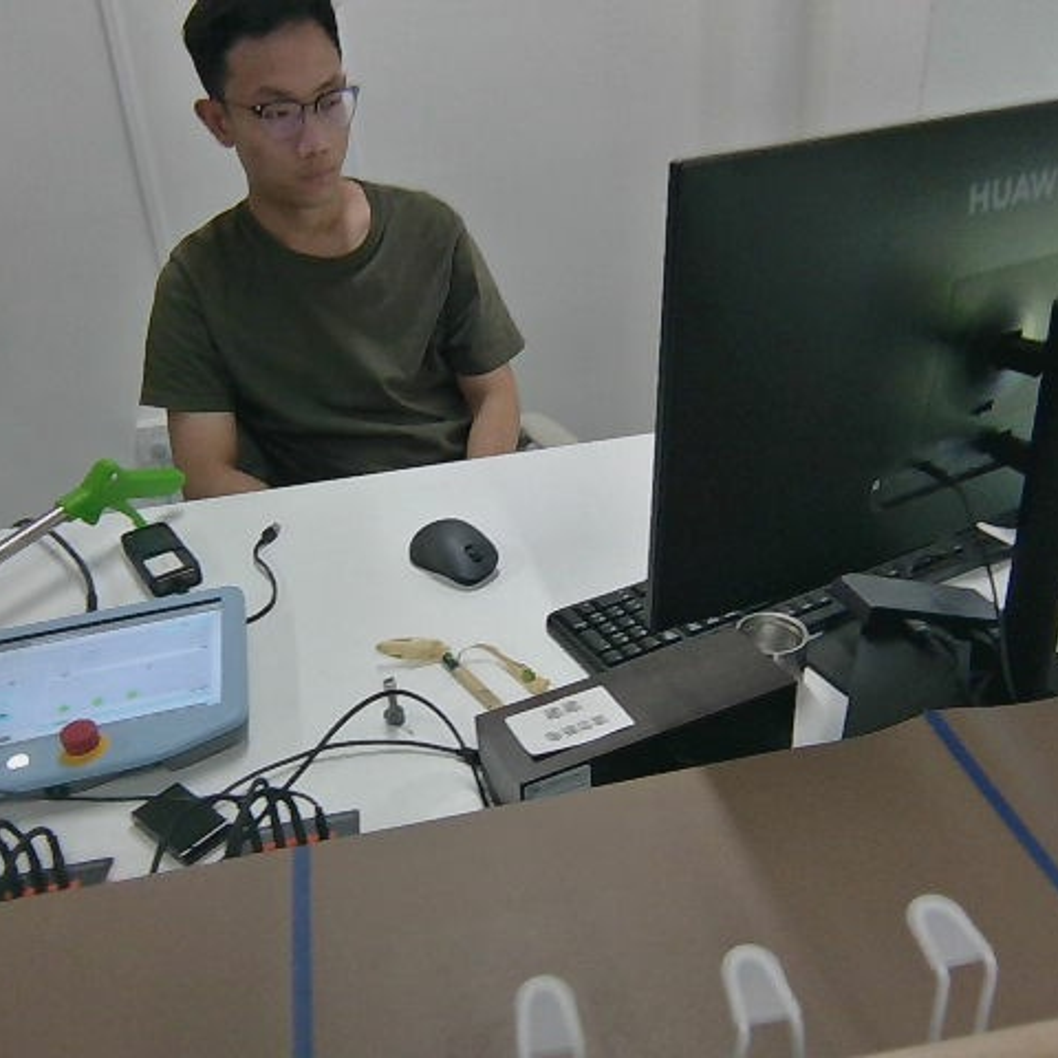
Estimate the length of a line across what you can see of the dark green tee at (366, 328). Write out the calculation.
True span ~ 50.0 cm
Edge pixels: (147, 362), (504, 307)
Span in the image = sqrt((504 - 147)**2 + (362 - 307)**2) = 361 px
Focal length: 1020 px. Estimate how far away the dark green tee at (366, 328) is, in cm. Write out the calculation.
Depth = focal length * true span / span in the image = 1020 * 50.0 / 361 = 141.3 cm
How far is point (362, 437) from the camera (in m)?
1.44
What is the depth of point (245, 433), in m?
1.46
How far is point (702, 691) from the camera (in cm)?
74.8
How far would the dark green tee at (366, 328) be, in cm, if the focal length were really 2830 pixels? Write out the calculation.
Depth = focal length * true span / span in the image = 2830 * 50.0 / 361 = 392.0 cm
